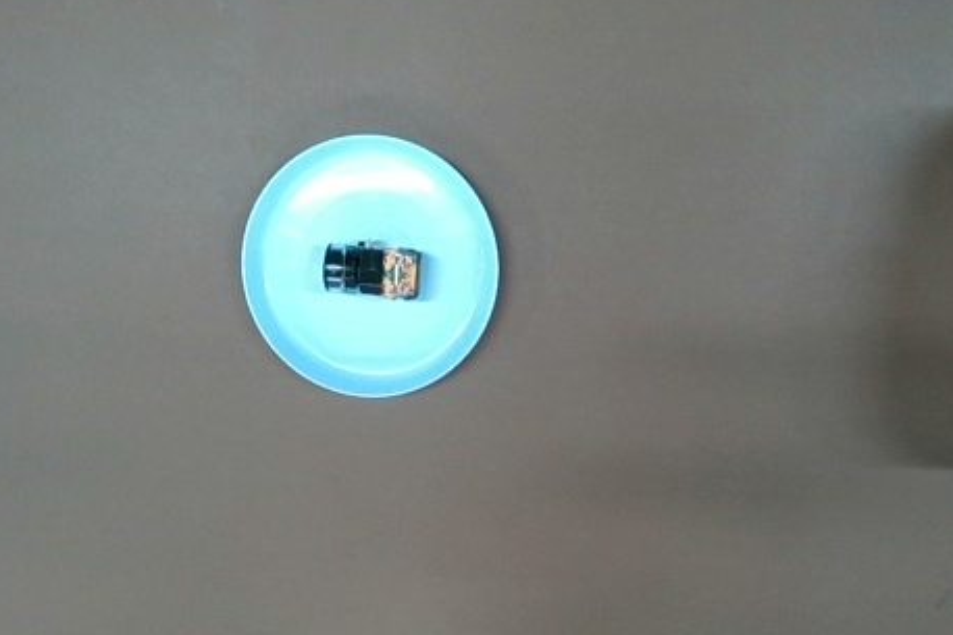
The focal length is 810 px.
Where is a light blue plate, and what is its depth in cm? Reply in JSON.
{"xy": [379, 190], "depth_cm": 57.3}
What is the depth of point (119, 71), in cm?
56.8
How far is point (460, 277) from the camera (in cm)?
58.3
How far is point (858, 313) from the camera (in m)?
0.582
